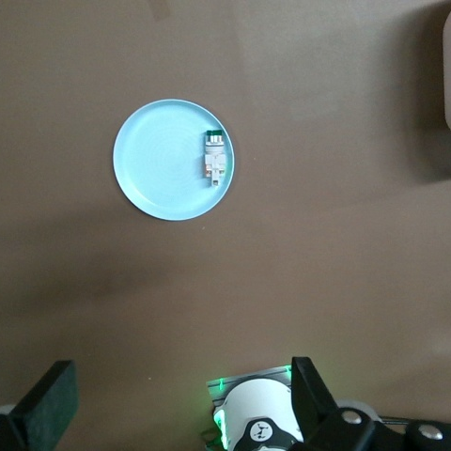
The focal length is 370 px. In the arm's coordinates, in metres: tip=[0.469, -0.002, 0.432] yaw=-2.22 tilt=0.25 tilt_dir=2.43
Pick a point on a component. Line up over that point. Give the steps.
Component: at (217, 157)
Spot straight below the gripper: (206, 176)
Gap right in the picture ≈ 0.018 m
Gap up in the picture ≈ 0.034 m
Picture right, in the arm's axes = (cos(yaw), sin(yaw)) = (cos(-2.22), sin(-2.22)) = (-0.605, -0.797)
Picture up, in the arm's axes = (-sin(yaw), cos(yaw)) = (0.797, -0.605)
Move = gap right · picture right + gap up · picture up = 0.018 · (-0.605, -0.797) + 0.034 · (0.797, -0.605) = (0.016, -0.035) m
Goal = tip + move = (0.469, -0.002) + (0.016, -0.035) = (0.485, -0.037) m
Distance to move = √(0.016² + (-0.035)²) = 0.038 m
Already lined up (within 0.02 m)? 0.038 ≥ 0.02, so no
